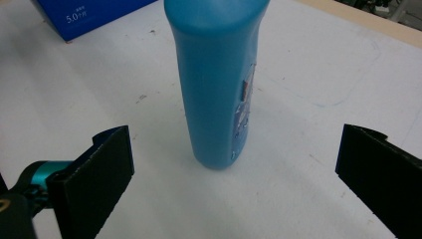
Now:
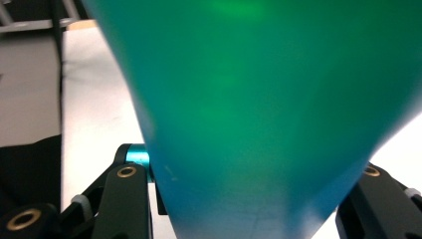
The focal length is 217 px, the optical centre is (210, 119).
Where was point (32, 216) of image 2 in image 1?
on the gripper
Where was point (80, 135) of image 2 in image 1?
out of view
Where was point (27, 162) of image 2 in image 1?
out of view
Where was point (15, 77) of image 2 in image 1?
out of view
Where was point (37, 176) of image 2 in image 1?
out of view
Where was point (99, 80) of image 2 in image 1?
out of view
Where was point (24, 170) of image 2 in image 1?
out of view
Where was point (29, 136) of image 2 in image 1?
out of view
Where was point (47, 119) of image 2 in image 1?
out of view
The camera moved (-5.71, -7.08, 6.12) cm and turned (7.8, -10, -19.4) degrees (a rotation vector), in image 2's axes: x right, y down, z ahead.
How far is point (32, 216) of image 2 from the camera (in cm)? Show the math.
Same point in image 1: it moves with the camera, so can't triangulate
Depth ≈ 5.7 cm
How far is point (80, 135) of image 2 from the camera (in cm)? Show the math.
Same point in image 1: out of view, so can't triangulate
Depth ≈ 25.6 cm
